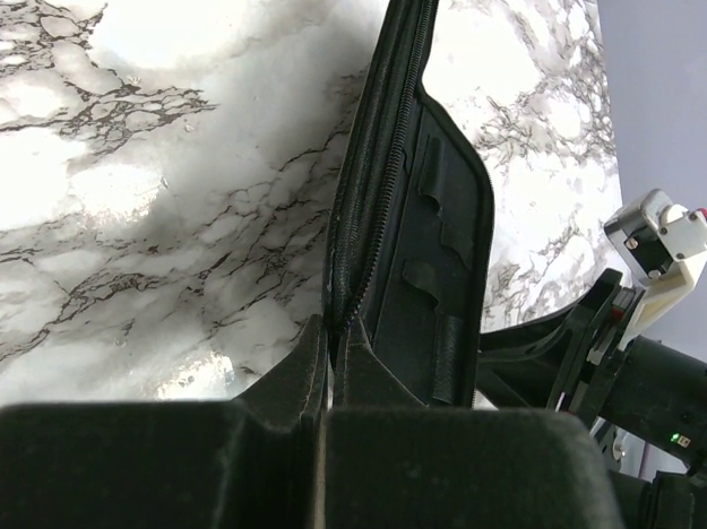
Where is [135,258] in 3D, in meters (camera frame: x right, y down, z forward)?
(-0.097, -0.003, 0.196)

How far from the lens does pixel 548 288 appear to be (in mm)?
453

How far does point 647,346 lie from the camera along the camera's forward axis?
260 millimetres

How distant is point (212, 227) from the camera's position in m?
0.220

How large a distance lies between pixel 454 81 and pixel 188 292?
0.873 feet

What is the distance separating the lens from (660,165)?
585 millimetres

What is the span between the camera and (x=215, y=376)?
21.9 cm

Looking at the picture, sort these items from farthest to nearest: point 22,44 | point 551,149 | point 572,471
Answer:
1. point 551,149
2. point 22,44
3. point 572,471

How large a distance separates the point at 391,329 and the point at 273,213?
0.301 feet

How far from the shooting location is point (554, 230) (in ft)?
1.523

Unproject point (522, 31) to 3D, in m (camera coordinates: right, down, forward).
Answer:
(0.163, -0.225, 0.426)

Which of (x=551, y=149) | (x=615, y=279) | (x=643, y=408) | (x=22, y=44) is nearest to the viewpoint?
(x=22, y=44)

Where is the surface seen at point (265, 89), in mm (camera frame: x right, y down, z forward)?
(-48, -94, 241)

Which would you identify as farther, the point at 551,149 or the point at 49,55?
the point at 551,149

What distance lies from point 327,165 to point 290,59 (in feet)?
0.204

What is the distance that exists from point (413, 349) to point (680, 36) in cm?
56.0

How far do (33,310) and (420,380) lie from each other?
18.9 cm

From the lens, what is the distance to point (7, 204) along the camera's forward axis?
0.167m

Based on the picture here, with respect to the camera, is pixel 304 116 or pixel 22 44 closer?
pixel 22 44

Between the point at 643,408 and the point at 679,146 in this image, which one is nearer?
the point at 643,408

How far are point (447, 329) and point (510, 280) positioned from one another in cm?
15.9

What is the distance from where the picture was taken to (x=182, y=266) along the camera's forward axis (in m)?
0.210

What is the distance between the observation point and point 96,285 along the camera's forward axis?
0.186 m
